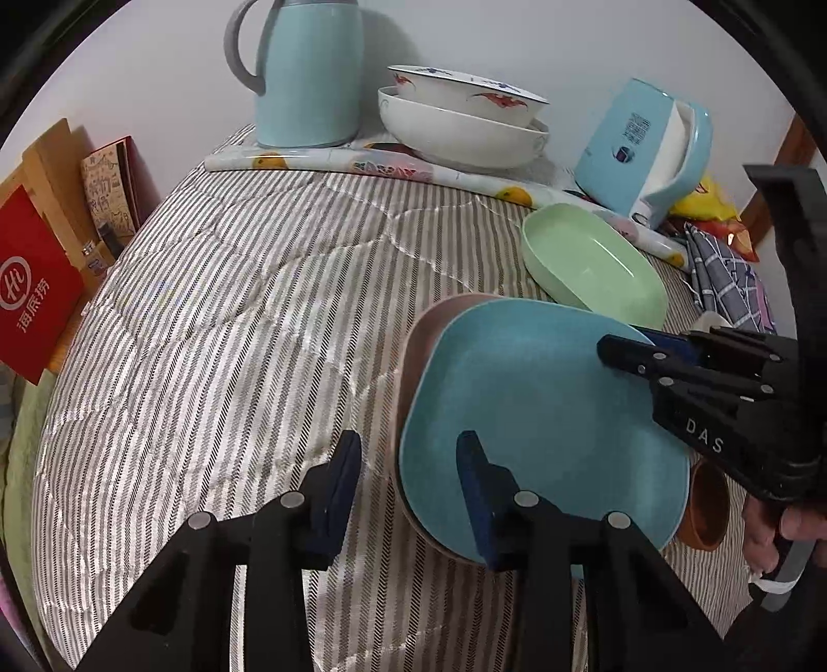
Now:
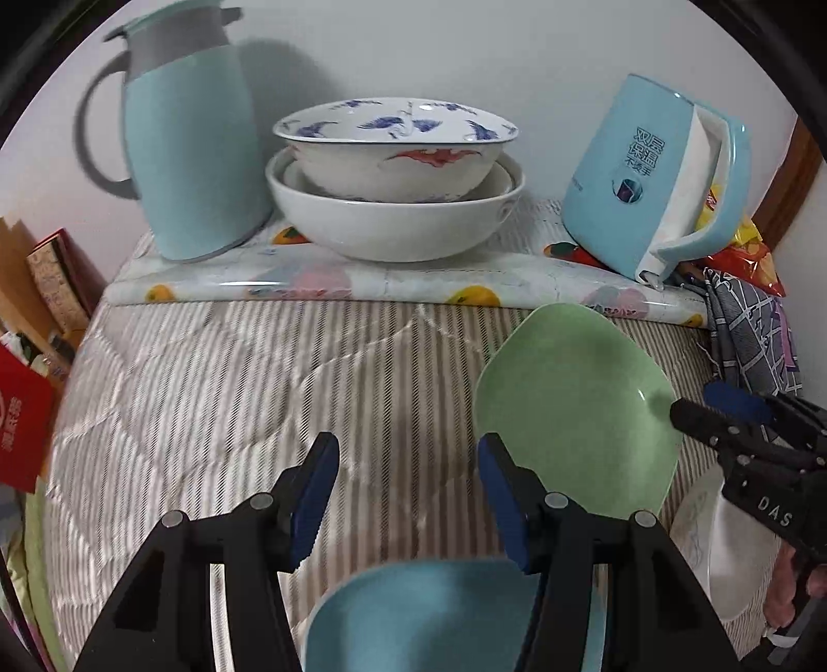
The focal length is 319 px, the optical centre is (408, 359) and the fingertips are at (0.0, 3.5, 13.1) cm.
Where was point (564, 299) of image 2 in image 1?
[576, 205]
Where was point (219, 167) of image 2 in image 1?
[336, 85]
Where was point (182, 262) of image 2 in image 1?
[283, 148]
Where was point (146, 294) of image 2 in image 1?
[251, 161]
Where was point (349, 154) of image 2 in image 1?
[445, 87]
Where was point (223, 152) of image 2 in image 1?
[341, 75]
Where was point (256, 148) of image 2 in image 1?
[359, 82]
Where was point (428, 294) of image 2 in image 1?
[485, 186]
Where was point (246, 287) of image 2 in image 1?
[352, 160]
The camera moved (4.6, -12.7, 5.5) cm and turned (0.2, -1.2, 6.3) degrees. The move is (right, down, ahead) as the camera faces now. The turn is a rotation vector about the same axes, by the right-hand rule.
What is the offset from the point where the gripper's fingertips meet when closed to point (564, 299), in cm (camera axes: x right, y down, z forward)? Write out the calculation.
Same point in image 1: (576, 205)
Lens distortion: too large to triangulate
Depth ≈ 21.1 cm
Right of the camera ≈ 11.4 cm
Down from the camera ≈ -4.4 cm
From the fingertips = (right, down, depth) − fingertips = (11.4, -4.4, 21.1) − (0.0, 3.5, 13.1) = (11.4, -7.9, 8.0) cm
Between the fingers? no
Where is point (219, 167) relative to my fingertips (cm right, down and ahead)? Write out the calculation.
Same point in image 1: (336, 85)
Lens distortion: too large to triangulate
Depth ≈ 18.1 cm
Right of the camera ≈ -14.7 cm
Down from the camera ≈ -14.9 cm
From the fingertips = (right, down, depth) − fingertips = (-14.7, -14.9, 18.1) − (0.0, 3.5, 13.1) = (-14.7, -18.4, 5.0) cm
Between the fingers? no
